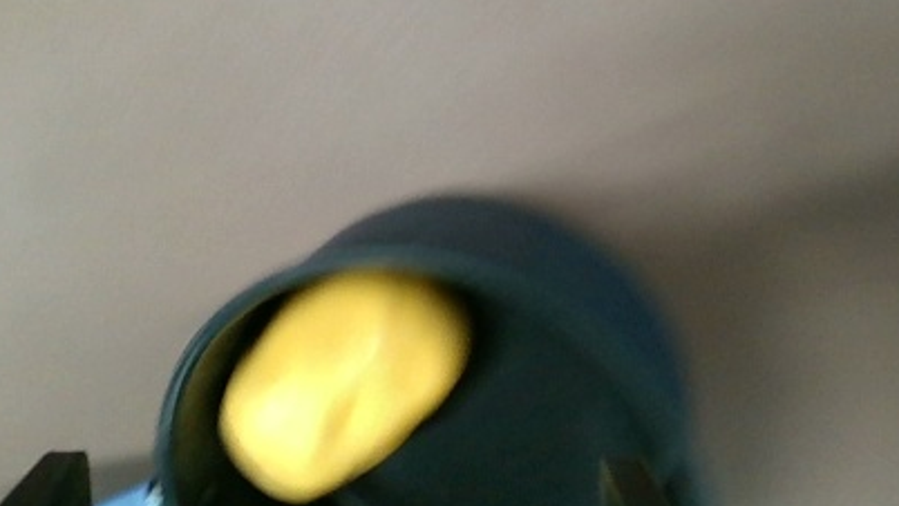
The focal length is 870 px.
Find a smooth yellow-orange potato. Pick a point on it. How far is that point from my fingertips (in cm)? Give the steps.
Where the fingertips would meet: at (353, 477), depth ~ 16.4 cm
Smooth yellow-orange potato: at (363, 354), depth ~ 26.6 cm
Forward = object depth - fingertip depth = 26.6 - 16.4 = 10.2 cm
Right of the fingertips ~ -0.4 cm
Down from the fingertips ~ -0.1 cm
Straight-line distance = sqrt(forward**2 + right**2 + down**2) = sqrt(10.2**2 + (-0.4)**2 + (-0.1)**2) = 10.2 cm
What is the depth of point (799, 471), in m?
0.302
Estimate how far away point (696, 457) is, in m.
0.313
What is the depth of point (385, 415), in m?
0.272
